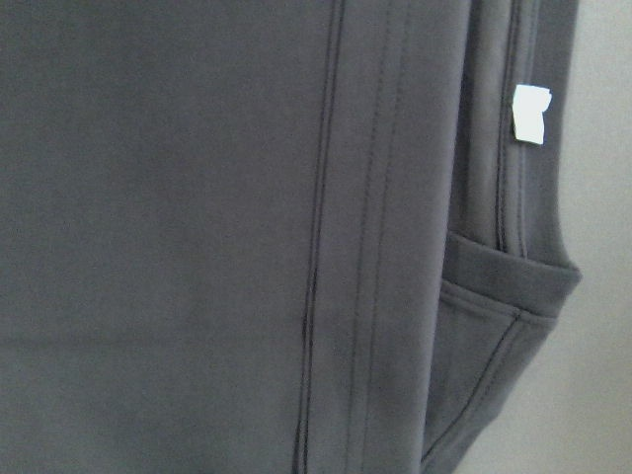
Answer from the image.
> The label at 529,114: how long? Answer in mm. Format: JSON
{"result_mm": 19}
